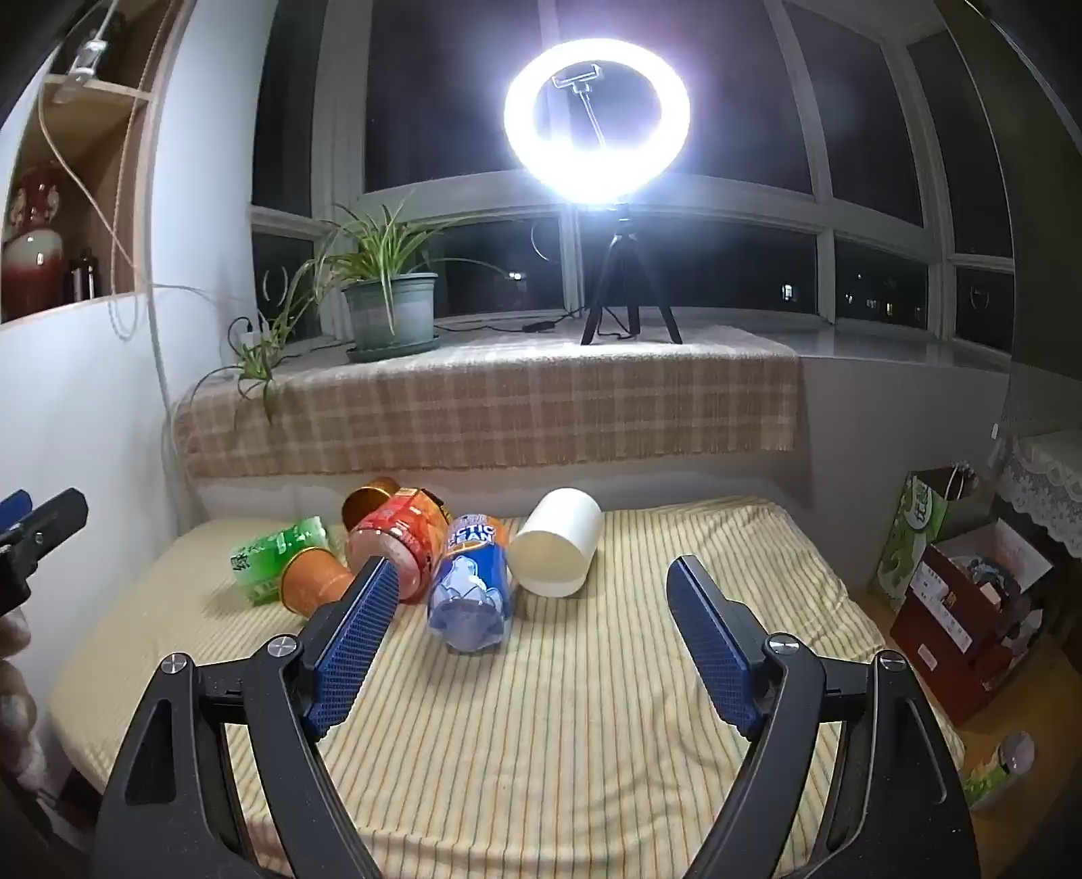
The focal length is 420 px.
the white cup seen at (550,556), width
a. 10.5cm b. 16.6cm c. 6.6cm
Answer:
c
